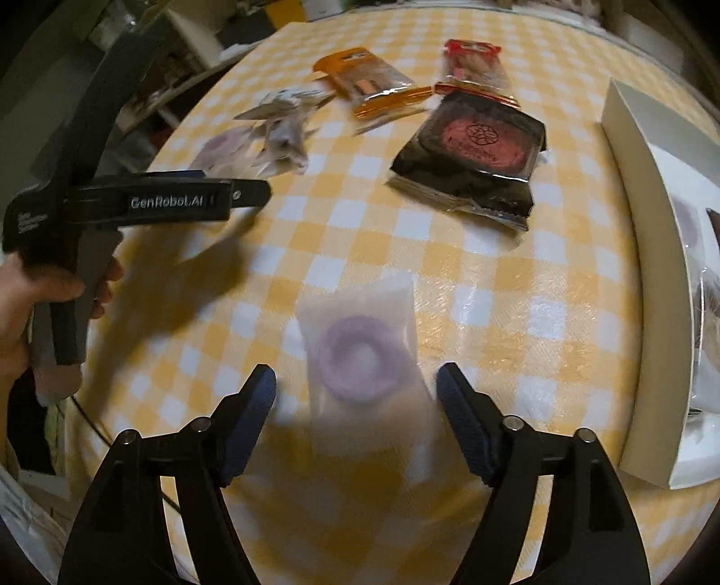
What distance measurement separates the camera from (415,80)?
0.593ft

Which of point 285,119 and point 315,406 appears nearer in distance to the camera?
point 315,406

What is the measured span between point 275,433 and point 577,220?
0.20m

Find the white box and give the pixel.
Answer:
(648,279)

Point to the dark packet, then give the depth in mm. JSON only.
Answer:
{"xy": [473, 157], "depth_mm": 116}

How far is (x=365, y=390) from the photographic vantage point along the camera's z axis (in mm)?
119

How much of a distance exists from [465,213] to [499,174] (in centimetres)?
2.9

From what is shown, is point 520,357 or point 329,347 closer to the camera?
point 520,357

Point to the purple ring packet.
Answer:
[360,360]

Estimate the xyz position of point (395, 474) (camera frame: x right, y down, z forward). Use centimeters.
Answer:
(1.8, 8.0, 10.4)

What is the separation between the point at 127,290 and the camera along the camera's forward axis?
0.627ft

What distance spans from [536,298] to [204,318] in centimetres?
18.7

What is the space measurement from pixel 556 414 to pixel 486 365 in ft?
0.14

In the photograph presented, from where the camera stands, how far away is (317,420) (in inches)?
4.75

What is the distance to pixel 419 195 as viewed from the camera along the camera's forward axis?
0.14m

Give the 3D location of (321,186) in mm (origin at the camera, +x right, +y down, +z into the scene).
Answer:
(-20, -67, 161)

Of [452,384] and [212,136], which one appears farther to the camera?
[212,136]

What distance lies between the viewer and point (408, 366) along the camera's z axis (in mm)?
117

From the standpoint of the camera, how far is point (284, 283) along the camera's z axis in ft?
0.48

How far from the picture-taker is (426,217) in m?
0.14
